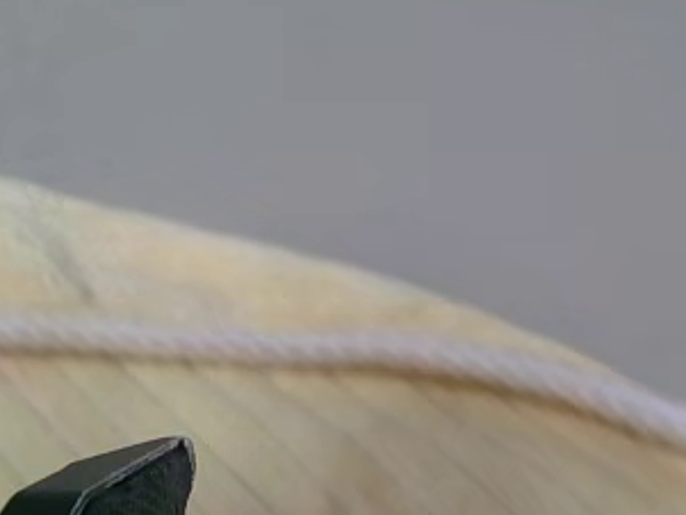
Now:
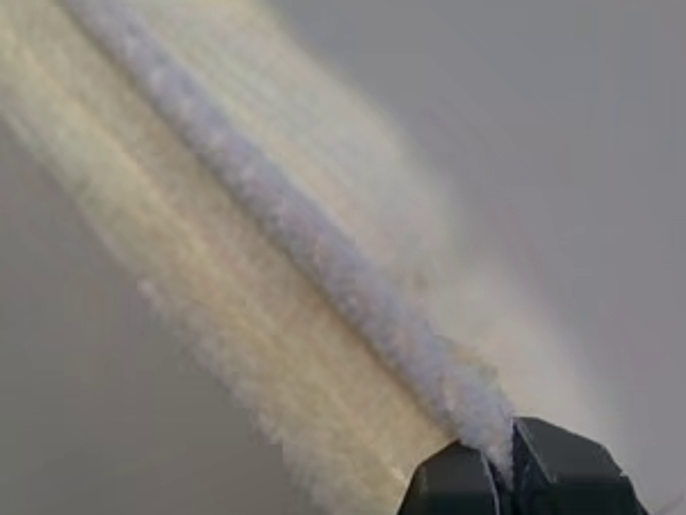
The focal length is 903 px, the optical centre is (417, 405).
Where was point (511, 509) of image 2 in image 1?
on the gripper
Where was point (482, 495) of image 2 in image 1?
on the gripper
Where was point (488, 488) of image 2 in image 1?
on the gripper
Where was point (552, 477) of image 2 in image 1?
on the gripper
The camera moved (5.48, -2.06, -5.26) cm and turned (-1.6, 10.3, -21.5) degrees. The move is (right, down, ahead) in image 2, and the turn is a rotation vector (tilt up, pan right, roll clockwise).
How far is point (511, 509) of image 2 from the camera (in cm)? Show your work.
Same point in image 1: it moves with the camera, so can't triangulate
Depth ≈ 8.3 cm
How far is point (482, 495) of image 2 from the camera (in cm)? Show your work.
Same point in image 1: it moves with the camera, so can't triangulate
Depth ≈ 7.6 cm
